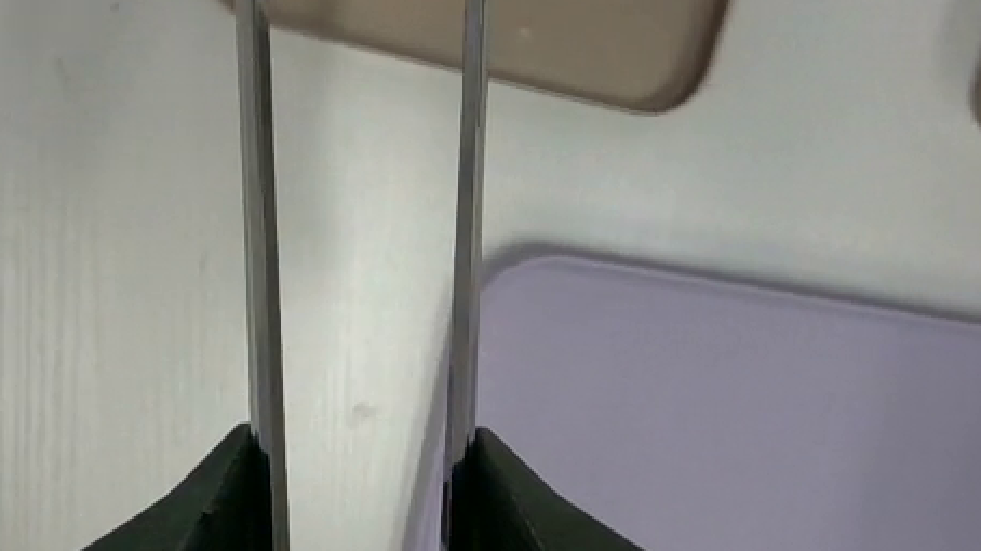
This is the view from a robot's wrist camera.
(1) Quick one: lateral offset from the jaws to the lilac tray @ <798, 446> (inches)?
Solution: 7.3 in right
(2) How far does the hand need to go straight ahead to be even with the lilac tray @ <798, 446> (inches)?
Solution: 4.7 in
